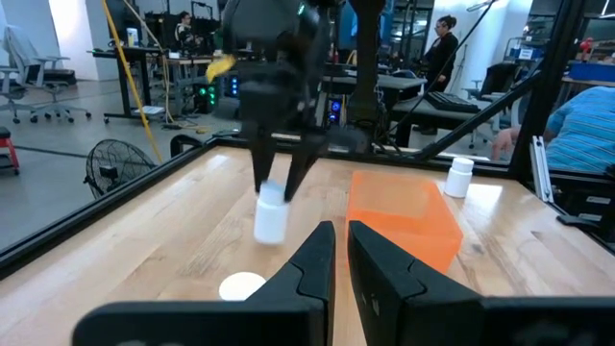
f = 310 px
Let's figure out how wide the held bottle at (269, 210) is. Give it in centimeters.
3.9 cm wide.

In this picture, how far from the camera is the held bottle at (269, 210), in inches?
14.8 in, roughly.

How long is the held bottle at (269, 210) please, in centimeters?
I make the held bottle at (269, 210) about 8.1 cm.

